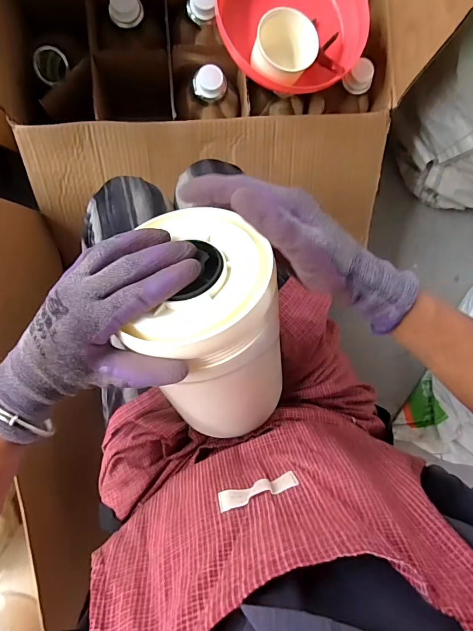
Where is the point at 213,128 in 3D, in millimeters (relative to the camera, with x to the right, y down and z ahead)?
(-37, -295, 584)

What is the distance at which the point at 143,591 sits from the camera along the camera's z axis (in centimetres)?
24.8

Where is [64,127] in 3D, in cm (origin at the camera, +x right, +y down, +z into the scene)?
(-26.0, -28.4, 55.4)

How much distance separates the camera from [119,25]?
567 millimetres

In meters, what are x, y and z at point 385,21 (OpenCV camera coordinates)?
(0.246, -0.485, 0.611)

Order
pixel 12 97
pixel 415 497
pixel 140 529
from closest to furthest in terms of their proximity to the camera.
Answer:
pixel 415 497 → pixel 140 529 → pixel 12 97

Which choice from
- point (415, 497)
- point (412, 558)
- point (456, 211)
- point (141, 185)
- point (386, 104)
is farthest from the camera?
point (456, 211)

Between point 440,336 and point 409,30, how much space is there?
20.40 inches

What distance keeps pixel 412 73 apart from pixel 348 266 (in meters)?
0.460

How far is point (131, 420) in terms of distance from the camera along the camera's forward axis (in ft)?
1.355

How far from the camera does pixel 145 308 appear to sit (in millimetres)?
253

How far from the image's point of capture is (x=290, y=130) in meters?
0.610

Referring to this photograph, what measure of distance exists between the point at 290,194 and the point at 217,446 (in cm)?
28.6

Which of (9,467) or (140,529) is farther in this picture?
(140,529)

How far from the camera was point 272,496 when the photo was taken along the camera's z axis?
0.929 feet

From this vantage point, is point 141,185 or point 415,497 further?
point 141,185

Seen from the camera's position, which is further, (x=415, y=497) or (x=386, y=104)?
(x=386, y=104)

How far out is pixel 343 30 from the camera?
0.584 metres

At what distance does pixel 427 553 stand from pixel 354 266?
0.175m

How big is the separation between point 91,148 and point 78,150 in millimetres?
19

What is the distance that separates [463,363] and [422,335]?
39 millimetres

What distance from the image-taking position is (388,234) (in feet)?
2.967

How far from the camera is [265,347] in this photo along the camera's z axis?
303 mm
